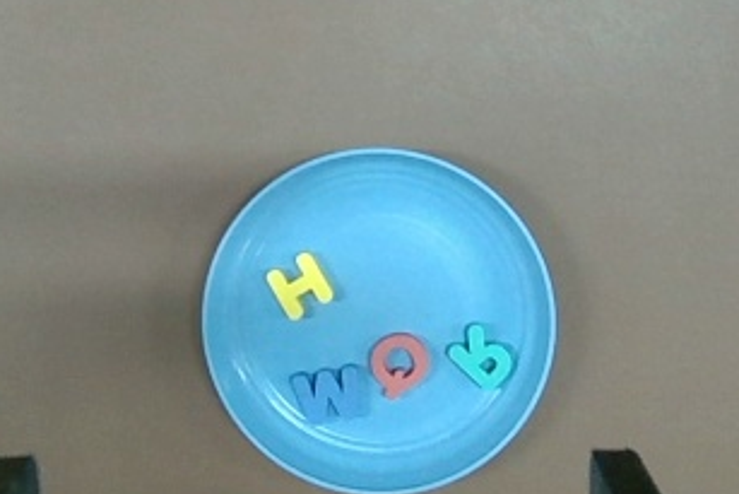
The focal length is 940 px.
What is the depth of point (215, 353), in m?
0.53
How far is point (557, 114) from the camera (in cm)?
53.1
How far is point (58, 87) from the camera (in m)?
0.54
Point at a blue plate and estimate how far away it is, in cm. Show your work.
Location: (381, 300)
Opposite edges: (203, 322), (554, 322)
Span in the image = 554 - 203 = 351 px
True span ≈ 19.6 cm
Depth = focal length * true span / span in the image = 940 * 19.6 / 351 = 52.5 cm
